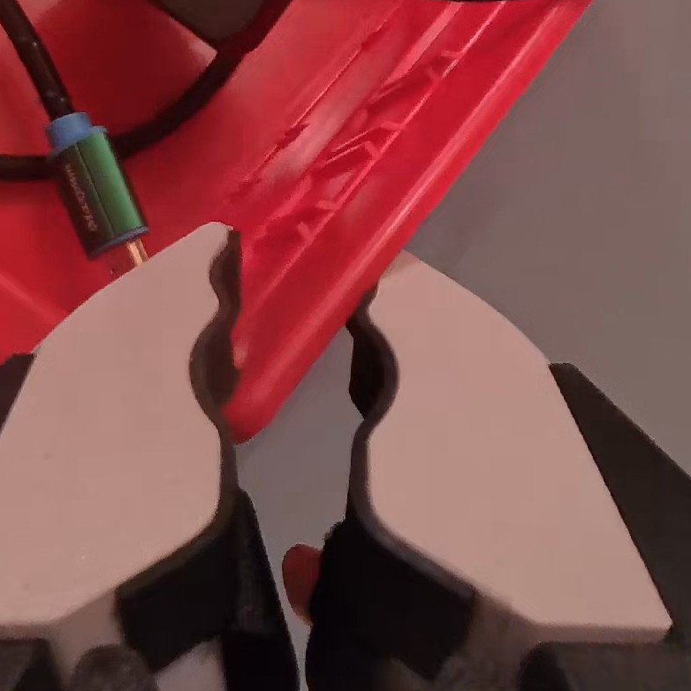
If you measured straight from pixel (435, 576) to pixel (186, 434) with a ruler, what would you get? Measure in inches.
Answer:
1.3 in
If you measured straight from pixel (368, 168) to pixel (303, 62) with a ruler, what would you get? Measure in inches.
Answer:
3.6 in
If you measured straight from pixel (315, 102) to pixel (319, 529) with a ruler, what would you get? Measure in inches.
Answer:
5.1 in
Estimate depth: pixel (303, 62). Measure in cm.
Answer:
21.1 cm
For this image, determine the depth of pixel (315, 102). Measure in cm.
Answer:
21.1 cm
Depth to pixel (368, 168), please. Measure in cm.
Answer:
13.8 cm
